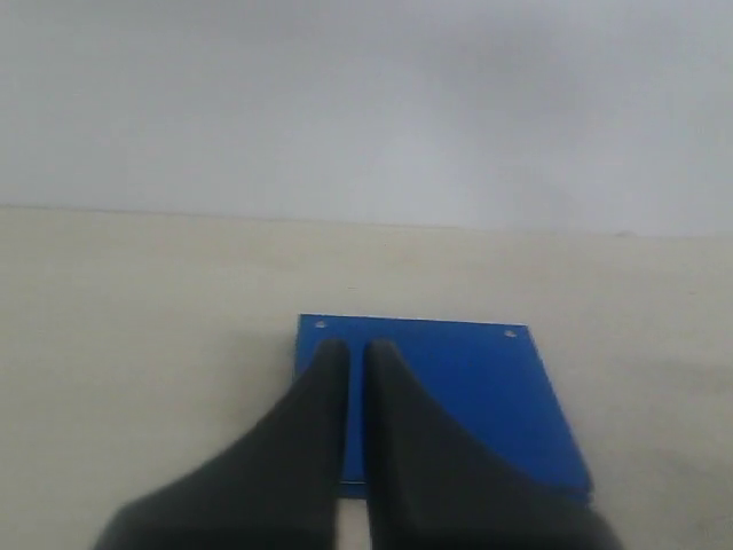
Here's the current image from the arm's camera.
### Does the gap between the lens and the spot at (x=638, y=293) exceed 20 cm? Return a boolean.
True

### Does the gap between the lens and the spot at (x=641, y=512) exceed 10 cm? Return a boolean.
True

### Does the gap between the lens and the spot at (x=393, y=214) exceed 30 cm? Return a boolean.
True

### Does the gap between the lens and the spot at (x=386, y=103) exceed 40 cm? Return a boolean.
True

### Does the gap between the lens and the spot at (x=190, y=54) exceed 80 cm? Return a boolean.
False

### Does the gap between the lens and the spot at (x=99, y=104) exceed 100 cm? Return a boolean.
False

